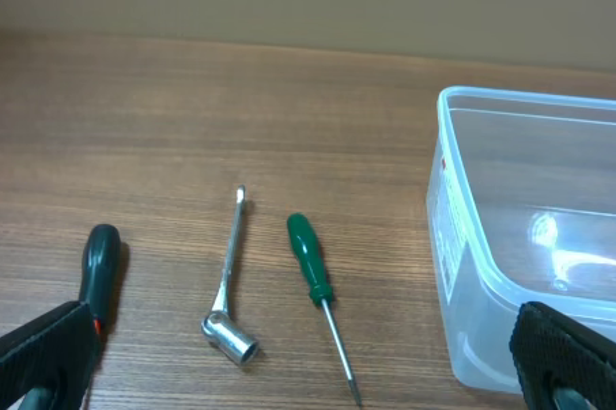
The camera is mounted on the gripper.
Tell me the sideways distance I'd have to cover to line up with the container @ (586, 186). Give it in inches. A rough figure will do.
Should be 8 in to the right.
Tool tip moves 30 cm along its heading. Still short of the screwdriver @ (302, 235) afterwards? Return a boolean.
false
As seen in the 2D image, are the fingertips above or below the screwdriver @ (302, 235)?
In the 2D image, the fingertips are below the screwdriver @ (302, 235).
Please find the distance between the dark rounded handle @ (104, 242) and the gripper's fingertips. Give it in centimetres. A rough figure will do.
approx 23 cm
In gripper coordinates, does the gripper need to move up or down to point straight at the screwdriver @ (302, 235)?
In the gripper's frame, pointing straight at the screwdriver @ (302, 235) requires the gripper to move down.
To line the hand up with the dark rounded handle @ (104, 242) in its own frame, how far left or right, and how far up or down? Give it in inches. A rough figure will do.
Go 5 in to the left and 4 in down.
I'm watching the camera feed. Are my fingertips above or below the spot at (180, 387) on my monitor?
In the image, the fingertips are above the spot at (180, 387).
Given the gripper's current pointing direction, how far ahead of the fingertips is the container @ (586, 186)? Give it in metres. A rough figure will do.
Roughly 0.22 m.
